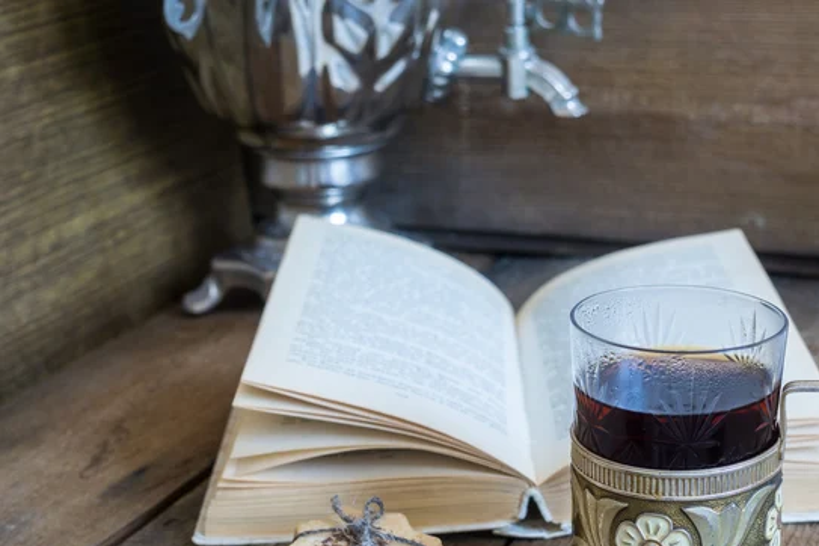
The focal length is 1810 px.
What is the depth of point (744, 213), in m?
1.041
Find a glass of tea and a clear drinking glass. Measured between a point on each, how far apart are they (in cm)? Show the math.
Glass of tea: at (684, 492), depth ≈ 57.5 cm
Clear drinking glass: at (677, 376), depth ≈ 58.7 cm
Difference across the image ≈ 3.7 cm
Depth difference = 58.7 − 57.5 = 1.2 cm
Total distance = √(difference across the image² + depth difference²) = √(3.7² + 1.2²) = 3.9 cm
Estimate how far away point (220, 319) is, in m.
1.000
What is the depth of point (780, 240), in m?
1.040
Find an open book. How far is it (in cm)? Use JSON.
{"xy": [453, 391], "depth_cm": 71.6}
